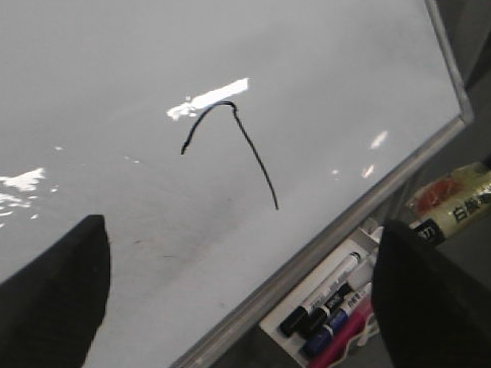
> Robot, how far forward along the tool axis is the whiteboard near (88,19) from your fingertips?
8 in or so.
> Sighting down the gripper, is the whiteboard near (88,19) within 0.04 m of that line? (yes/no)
no
